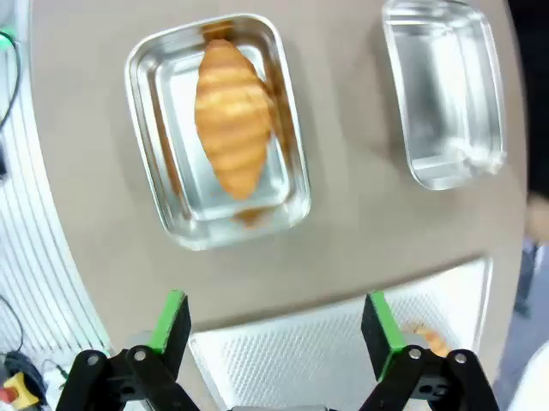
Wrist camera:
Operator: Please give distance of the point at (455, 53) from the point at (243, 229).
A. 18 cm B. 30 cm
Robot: B
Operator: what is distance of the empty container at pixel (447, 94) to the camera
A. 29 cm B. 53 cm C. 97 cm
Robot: A
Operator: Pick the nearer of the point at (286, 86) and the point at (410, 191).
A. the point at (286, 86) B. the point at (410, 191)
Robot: A
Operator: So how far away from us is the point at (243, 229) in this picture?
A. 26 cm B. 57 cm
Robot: A
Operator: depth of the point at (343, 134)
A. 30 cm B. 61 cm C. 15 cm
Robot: A
